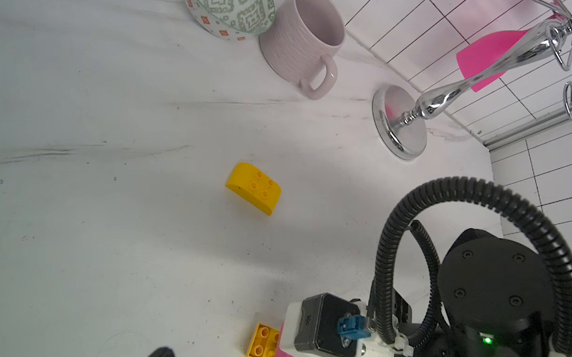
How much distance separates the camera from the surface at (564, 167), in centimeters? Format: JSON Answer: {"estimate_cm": 68.8}
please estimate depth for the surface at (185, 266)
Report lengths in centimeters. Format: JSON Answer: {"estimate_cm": 32.0}
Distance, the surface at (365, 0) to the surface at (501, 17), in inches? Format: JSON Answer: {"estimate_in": 10.1}
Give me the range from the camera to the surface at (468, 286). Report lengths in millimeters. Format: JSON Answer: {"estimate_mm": 162}
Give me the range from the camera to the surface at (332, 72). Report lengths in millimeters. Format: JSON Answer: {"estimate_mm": 436}
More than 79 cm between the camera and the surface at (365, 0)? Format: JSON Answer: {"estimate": false}
